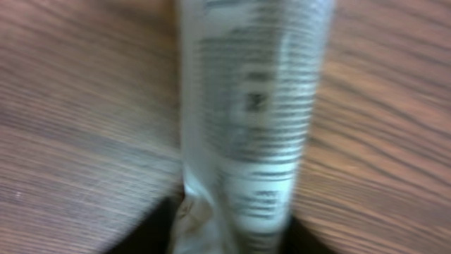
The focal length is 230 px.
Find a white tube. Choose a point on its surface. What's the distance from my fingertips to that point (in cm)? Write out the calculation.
Where the fingertips would meet: at (223, 210), depth ≈ 9.5 cm
White tube: at (254, 39), depth ≈ 9.1 cm
Forward = object depth − fingertip depth = 9.1 − 9.5 = -0.4 cm
Right of the fingertips ≈ 1.3 cm
Down from the fingertips ≈ -6.9 cm
Distance = √(forward² + right² + down²) = √((-0.4)² + 1.3² + (-6.9)²) = 7.0 cm
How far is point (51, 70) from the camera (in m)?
0.098
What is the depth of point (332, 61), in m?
0.107
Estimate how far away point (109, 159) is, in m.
0.114
